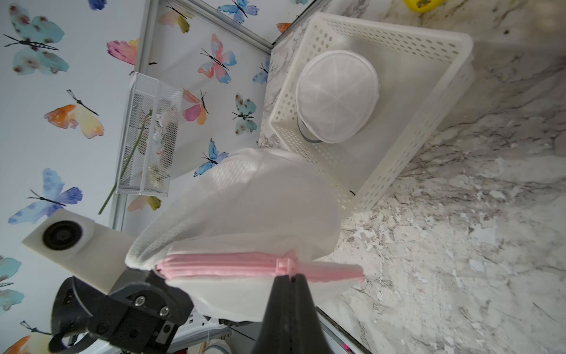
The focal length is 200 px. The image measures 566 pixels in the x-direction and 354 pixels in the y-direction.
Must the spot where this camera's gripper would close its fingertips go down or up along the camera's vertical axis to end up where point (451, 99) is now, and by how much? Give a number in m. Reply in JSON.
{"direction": "up", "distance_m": 0.142}

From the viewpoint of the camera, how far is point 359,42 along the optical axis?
0.408 metres

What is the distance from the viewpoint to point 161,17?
62.0cm

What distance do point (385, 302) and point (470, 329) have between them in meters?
0.102

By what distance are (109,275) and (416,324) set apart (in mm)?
371

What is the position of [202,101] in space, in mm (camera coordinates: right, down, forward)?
(-292, -246, 707)

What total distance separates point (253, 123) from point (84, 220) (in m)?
0.696

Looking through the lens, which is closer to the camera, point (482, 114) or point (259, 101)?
point (482, 114)

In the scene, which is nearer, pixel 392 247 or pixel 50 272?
pixel 392 247

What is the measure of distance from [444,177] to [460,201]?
3.5 centimetres

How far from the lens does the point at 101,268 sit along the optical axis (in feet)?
0.535

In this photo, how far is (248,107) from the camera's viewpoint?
802mm

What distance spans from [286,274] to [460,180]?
0.287 metres

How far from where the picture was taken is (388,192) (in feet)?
1.093

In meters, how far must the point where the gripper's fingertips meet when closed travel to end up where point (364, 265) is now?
0.310

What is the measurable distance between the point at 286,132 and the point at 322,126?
0.124 m

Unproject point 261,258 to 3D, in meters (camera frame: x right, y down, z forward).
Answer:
(-0.012, 0.040, 0.103)

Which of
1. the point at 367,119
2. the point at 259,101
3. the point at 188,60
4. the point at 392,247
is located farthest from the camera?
the point at 259,101

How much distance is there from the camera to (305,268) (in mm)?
99

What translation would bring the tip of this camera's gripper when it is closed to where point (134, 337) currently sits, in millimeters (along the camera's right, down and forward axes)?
(-122, 71, 65)

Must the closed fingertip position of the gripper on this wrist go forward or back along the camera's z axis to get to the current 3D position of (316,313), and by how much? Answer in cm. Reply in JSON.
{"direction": "back", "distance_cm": 2.5}

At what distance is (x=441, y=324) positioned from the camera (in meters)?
0.257

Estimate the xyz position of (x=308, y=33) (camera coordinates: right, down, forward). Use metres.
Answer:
(0.055, -0.299, 0.445)

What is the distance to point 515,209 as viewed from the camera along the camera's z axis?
8.59 inches

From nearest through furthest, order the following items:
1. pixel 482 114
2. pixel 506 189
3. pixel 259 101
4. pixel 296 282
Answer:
pixel 296 282
pixel 506 189
pixel 482 114
pixel 259 101

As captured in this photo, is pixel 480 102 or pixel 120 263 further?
pixel 480 102

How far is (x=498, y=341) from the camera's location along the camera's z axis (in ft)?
0.711
